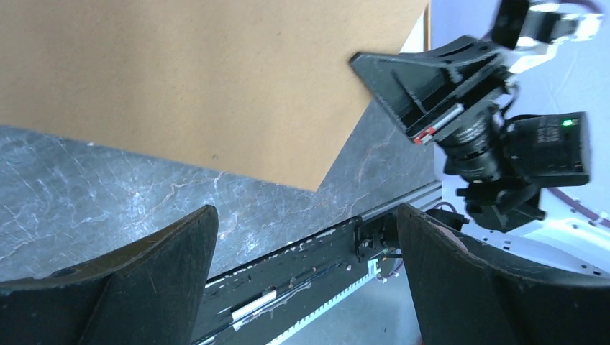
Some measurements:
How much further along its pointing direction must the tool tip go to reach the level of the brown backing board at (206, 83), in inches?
approximately 4.4 in
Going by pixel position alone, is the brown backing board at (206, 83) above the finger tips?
yes
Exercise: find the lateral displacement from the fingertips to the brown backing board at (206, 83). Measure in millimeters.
72 mm to the left
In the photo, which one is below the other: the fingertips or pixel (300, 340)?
pixel (300, 340)
